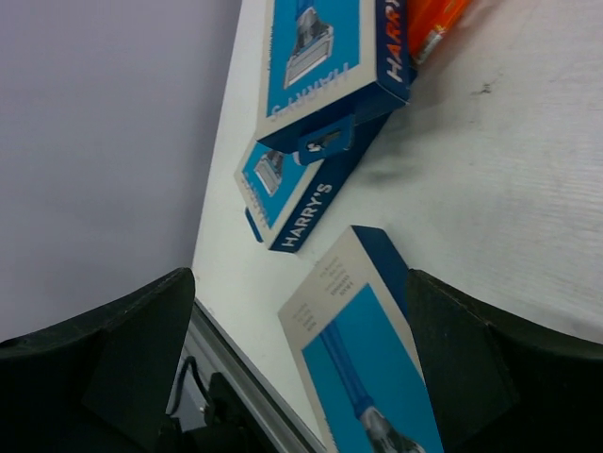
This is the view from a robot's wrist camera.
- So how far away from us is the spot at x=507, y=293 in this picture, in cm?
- 20.0 cm
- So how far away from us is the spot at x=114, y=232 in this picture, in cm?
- 53.9 cm
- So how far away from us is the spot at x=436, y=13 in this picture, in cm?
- 23.4 cm
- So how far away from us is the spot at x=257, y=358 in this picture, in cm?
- 39.9 cm
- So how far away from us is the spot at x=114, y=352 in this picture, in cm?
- 8.7 cm
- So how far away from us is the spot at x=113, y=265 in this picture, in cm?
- 55.0 cm
